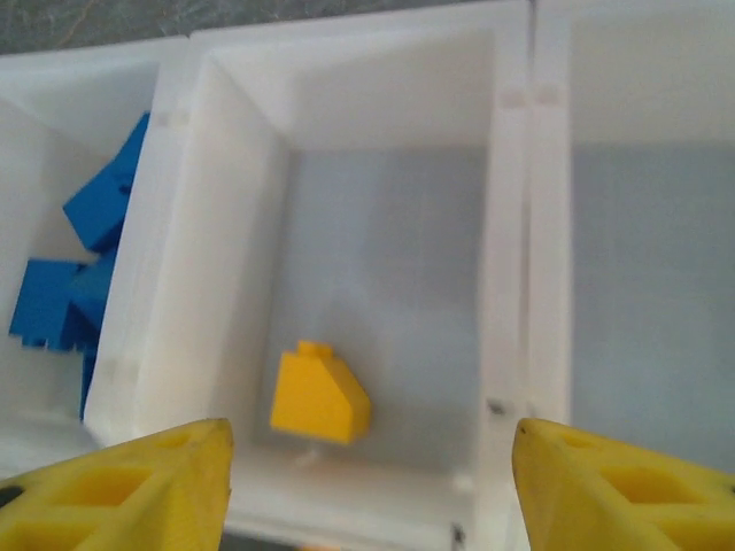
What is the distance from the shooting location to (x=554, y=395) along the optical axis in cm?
10.8

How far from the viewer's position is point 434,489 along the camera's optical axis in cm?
15.9

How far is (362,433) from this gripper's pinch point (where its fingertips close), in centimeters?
9.5

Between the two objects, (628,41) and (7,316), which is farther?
(7,316)

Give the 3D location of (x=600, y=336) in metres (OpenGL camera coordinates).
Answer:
(0.092, -0.026, -0.180)

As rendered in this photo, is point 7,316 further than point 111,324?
Yes

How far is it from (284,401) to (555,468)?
0.12m

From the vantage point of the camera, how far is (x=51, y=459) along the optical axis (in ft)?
0.59

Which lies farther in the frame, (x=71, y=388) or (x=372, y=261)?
(x=71, y=388)

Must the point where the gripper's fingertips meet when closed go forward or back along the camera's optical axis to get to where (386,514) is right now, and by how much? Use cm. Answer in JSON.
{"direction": "forward", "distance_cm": 5.0}

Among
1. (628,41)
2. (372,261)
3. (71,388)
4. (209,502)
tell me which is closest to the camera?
(209,502)

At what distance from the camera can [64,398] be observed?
234mm

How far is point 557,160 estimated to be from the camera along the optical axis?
121 millimetres

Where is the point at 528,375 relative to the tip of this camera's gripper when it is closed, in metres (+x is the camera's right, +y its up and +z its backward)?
(0.038, 0.009, -0.017)

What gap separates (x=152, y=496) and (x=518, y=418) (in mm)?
82

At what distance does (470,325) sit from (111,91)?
7.18 inches

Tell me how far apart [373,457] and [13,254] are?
0.640ft

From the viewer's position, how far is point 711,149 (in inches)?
7.21

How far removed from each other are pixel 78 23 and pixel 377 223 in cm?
26.5

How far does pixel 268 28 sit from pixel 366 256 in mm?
101

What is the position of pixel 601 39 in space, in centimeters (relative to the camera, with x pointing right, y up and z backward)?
(6.8, 6.9, -13.2)

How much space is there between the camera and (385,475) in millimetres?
175

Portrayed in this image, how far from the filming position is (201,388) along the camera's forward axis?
0.17m

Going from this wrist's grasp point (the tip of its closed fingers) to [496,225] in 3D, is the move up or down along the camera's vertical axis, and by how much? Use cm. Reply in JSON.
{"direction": "up", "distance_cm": 4.8}

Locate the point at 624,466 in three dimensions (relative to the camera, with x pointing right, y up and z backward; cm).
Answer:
(4.0, -3.1, -7.0)

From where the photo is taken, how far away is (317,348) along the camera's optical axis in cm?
17.8

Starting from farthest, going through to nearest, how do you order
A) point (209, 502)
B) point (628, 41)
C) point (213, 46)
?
point (213, 46) > point (628, 41) > point (209, 502)
